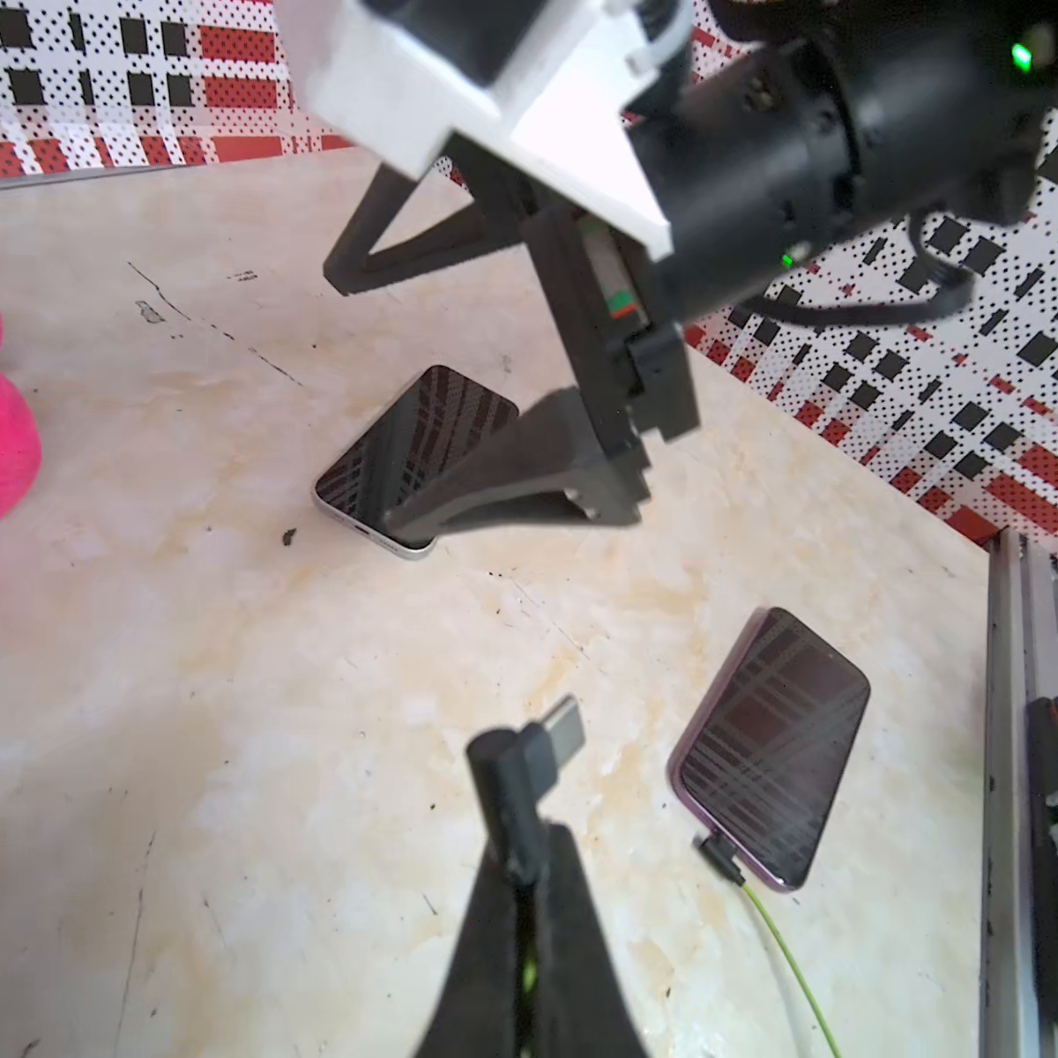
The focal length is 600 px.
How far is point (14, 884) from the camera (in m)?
0.189
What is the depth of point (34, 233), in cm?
38.5
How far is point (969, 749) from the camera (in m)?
0.361
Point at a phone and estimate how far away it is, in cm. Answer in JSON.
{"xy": [759, 758], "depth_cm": 30.0}
